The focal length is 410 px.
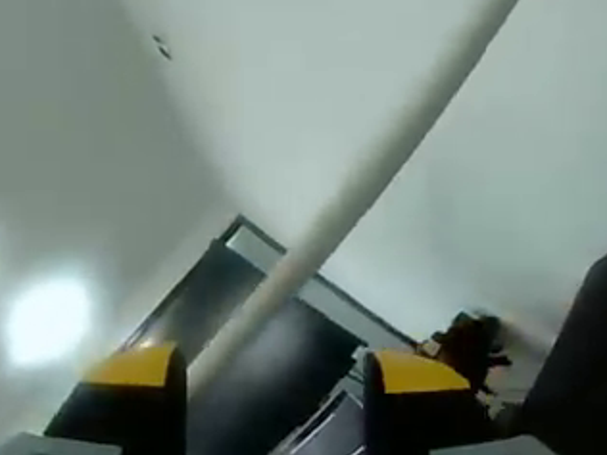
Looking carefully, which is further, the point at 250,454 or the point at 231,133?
the point at 231,133

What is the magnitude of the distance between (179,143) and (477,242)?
5.249ft

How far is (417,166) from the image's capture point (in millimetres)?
1013

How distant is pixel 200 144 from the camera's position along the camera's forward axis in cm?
219.4

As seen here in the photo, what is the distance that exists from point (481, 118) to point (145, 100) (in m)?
1.511

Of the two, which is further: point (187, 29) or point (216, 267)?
point (187, 29)

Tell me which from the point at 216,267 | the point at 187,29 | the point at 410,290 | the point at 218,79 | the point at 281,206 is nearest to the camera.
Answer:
the point at 216,267

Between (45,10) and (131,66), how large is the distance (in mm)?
502

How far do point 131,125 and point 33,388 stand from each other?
217.6 centimetres

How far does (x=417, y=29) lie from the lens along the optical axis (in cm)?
62.2

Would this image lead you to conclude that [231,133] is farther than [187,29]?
Yes

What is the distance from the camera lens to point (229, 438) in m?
0.944

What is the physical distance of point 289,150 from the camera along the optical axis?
1464 mm

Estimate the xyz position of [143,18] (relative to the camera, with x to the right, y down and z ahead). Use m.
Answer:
(-0.609, -0.784, 1.308)

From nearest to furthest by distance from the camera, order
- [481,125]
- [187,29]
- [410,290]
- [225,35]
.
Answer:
[481,125], [225,35], [187,29], [410,290]

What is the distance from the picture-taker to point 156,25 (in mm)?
1294

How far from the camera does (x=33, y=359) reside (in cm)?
218.0

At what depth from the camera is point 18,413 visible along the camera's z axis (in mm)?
2375

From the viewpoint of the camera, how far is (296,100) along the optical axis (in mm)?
1126

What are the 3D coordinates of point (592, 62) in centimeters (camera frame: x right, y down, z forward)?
(42.0, -21.3, 43.7)

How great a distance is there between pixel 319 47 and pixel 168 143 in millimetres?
1376

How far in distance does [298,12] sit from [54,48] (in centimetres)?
101.4

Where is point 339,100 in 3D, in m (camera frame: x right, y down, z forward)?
(0.092, -0.316, 0.982)
